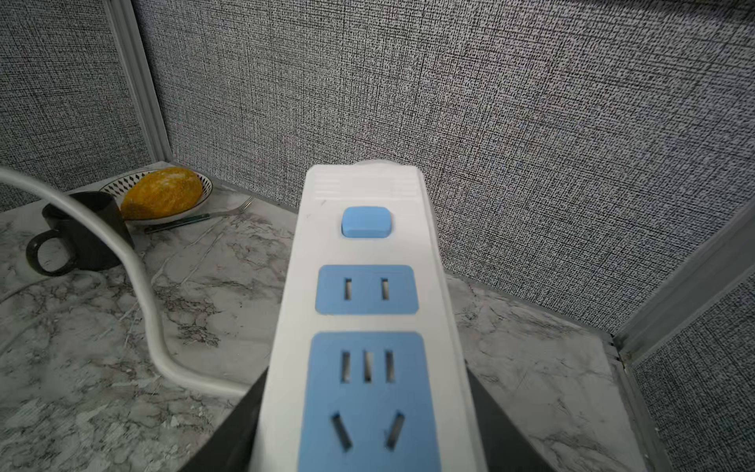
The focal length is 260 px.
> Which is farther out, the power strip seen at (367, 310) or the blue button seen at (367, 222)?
blue button
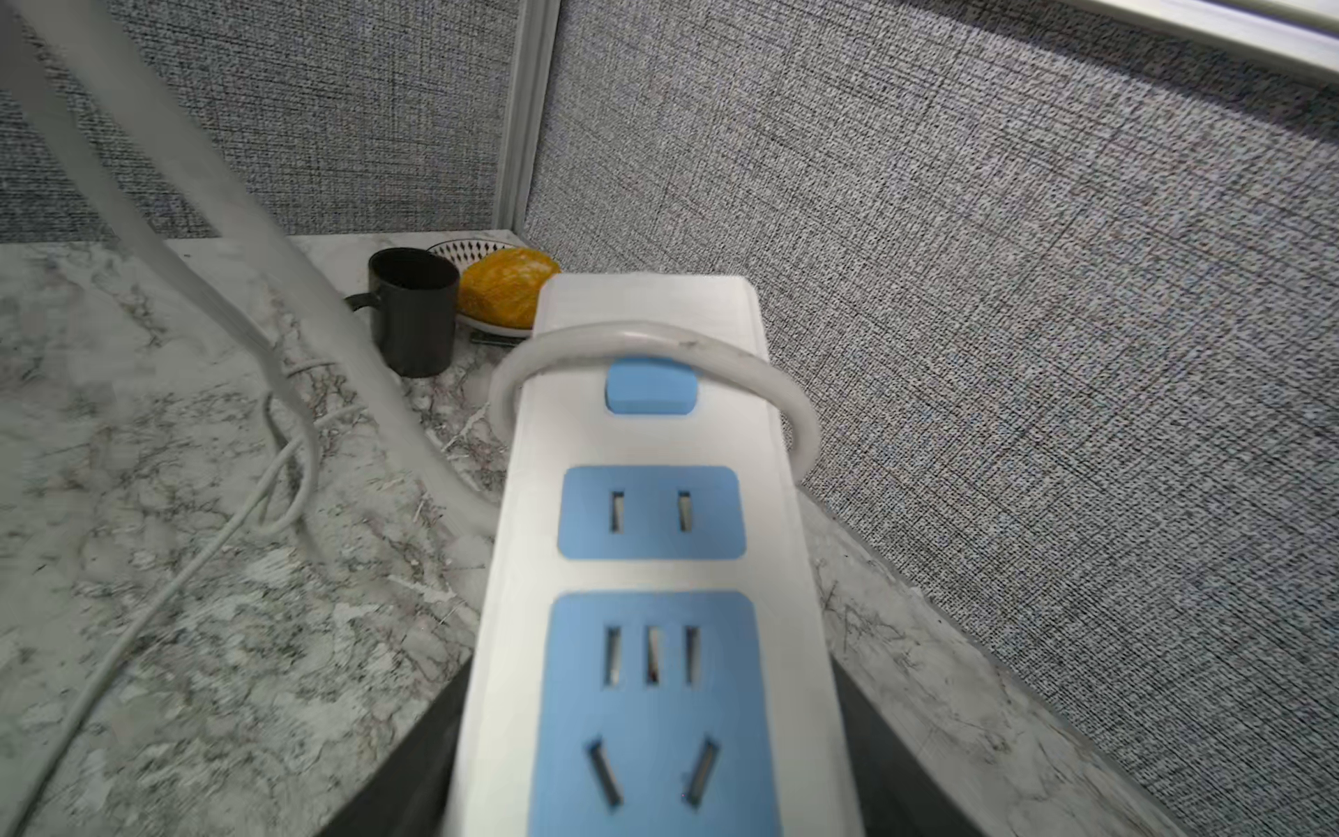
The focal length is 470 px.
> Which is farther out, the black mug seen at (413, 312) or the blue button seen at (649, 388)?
black mug
